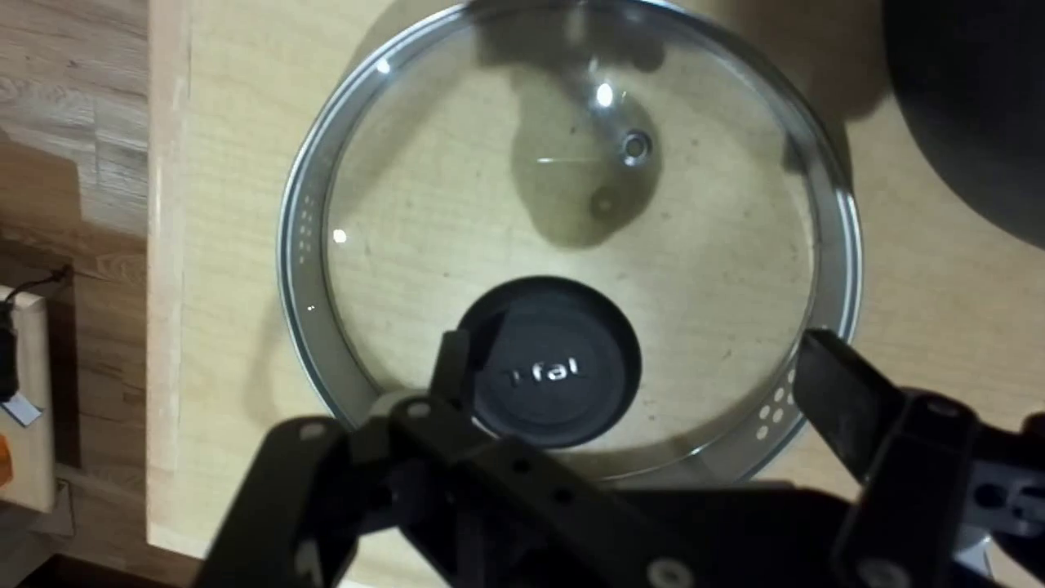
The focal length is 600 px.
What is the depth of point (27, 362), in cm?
109.7
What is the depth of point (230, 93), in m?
0.230
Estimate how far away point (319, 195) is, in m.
0.232
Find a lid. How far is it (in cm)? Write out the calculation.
Position in the image: (571, 144)
Endpoints: (282, 237), (857, 240)
Span in the image = √((857 − 282)² + (240 − 237)²) = 575 px
Actual span ≈ 19.7 cm
Depth = focal length × actual span ÷ span in the image = 600 × 19.7 ÷ 575 = 20.6 cm
